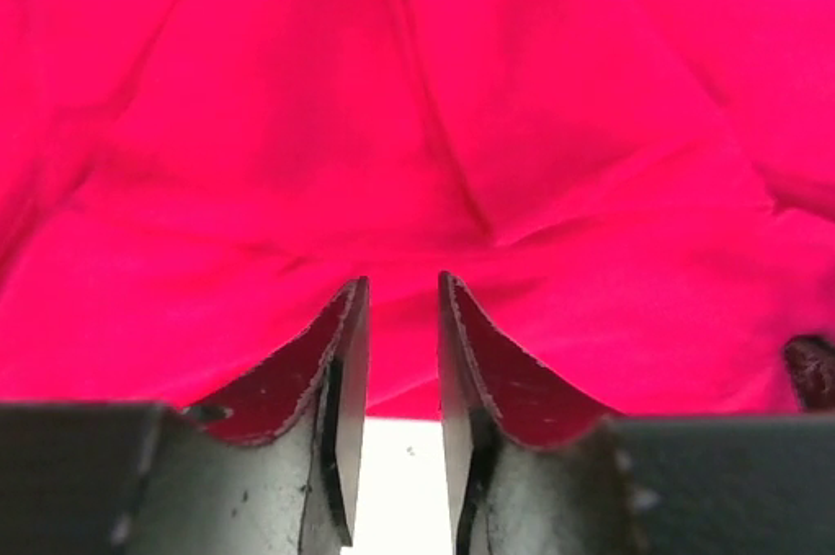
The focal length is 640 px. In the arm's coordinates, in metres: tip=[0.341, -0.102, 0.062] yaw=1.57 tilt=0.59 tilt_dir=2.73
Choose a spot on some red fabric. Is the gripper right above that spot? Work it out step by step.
Red fabric: pixel (585, 64)
Going straight down, the gripper lands at: (367, 234)
Offset right in the picture ≈ 0.061 m
Offset up in the picture ≈ 0.046 m
Picture right, in the arm's axes = (cos(yaw), sin(yaw)) = (cos(1.57), sin(1.57)) = (0.001, 1.000)
Picture up, in the arm's axes = (-sin(yaw), cos(yaw)) = (-1.000, 0.001)
Move = offset right * picture right + offset up * picture up = 0.061 * (0.001, 1.000) + 0.046 * (-1.000, 0.001) = (-0.046, 0.061) m
Goal = tip + move = (0.341, -0.102) + (-0.046, 0.061) = (0.295, -0.041) m
Length of the move = sqrt((-0.046)^2 + 0.061^2) = 0.076 m
Lined up (within 0.02 m)? 0.076 >= 0.02, so no
